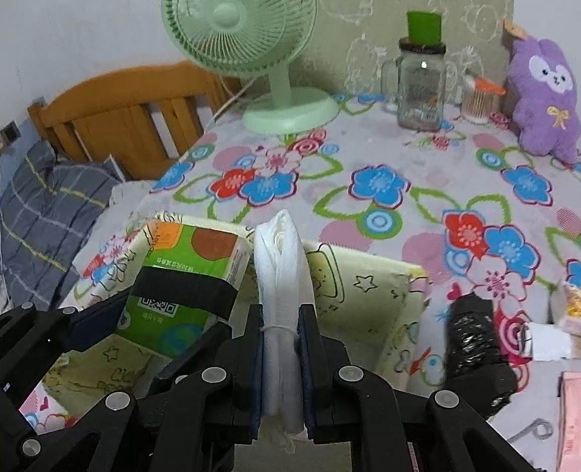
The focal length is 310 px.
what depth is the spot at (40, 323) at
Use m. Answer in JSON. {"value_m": 0.105}
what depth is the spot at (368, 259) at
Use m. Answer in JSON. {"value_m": 0.170}
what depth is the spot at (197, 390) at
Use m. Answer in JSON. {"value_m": 0.071}
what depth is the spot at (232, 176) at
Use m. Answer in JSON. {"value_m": 0.423}
